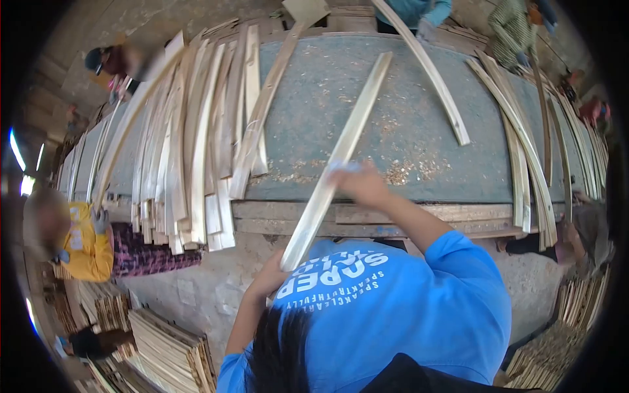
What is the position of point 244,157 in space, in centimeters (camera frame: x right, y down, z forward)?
(-23.1, -12.9, 64.0)

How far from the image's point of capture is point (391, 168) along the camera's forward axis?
600 mm

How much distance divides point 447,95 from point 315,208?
2.105 feet

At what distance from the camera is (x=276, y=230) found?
0.642 meters

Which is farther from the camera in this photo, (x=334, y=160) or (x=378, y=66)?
(x=378, y=66)

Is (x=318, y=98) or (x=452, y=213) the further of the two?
(x=318, y=98)

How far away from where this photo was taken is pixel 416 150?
1.971ft

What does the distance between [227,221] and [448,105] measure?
880mm

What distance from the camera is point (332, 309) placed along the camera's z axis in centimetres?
22.5

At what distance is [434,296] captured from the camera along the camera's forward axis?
0.185 m

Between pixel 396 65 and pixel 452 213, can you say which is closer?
pixel 452 213

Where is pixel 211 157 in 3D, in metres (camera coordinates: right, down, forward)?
(-0.363, -0.139, 0.643)

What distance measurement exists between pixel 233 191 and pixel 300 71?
0.550 metres

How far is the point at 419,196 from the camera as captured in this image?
0.555m

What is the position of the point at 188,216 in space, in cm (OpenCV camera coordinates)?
(-41.1, 6.6, 56.8)

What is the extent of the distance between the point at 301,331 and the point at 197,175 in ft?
1.998

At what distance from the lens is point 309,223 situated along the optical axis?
466 mm

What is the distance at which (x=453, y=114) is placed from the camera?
1.823ft

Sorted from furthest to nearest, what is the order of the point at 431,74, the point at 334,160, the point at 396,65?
the point at 396,65
the point at 431,74
the point at 334,160

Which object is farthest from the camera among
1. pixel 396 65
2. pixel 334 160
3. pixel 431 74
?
pixel 396 65

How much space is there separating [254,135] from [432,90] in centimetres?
72.5

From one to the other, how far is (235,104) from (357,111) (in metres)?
0.481

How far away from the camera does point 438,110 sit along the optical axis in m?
0.618
